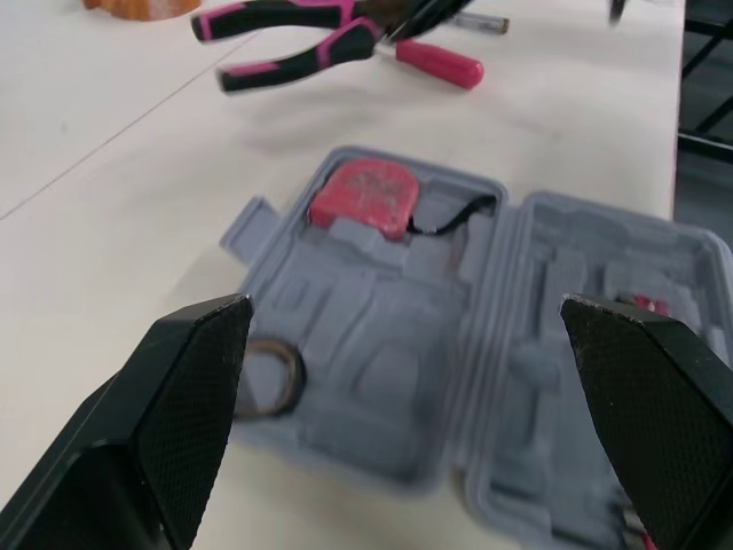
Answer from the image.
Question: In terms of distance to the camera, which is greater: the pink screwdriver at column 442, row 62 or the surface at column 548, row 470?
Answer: The pink screwdriver at column 442, row 62

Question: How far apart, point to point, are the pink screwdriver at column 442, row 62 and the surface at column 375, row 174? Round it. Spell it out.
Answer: Seventeen centimetres

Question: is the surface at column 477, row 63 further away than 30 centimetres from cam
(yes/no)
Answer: Yes

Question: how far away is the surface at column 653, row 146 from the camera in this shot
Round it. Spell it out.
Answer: Thirty-five centimetres

